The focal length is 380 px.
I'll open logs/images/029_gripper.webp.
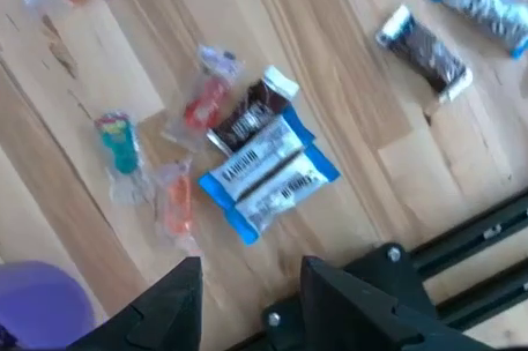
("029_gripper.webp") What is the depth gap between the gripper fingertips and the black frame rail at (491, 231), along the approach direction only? ~17.3 cm
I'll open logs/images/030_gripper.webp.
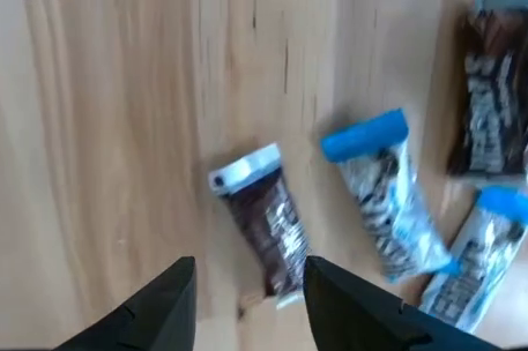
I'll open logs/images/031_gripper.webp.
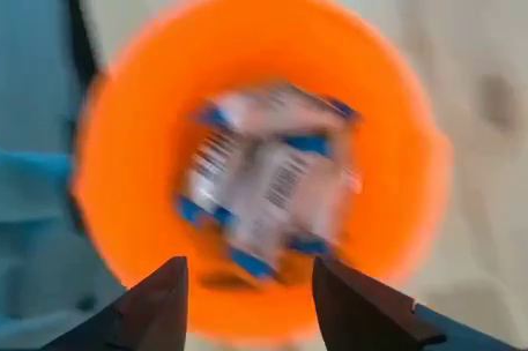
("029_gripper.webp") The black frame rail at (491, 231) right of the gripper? yes
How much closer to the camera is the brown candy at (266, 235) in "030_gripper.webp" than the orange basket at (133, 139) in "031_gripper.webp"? 2.6 cm
